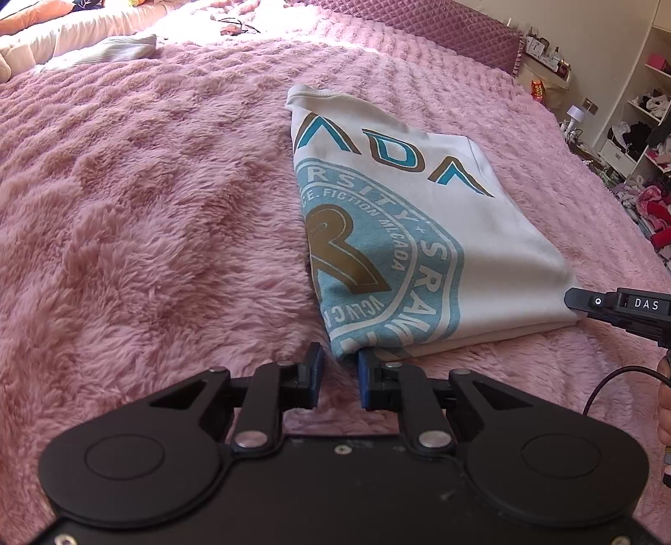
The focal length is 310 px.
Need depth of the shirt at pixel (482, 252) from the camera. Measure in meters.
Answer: 0.223
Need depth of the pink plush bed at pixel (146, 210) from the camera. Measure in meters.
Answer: 0.184
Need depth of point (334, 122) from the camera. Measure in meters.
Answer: 0.317
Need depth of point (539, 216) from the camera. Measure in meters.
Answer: 0.351
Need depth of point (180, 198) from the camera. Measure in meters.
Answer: 0.196
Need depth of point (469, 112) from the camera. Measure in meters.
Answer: 0.689
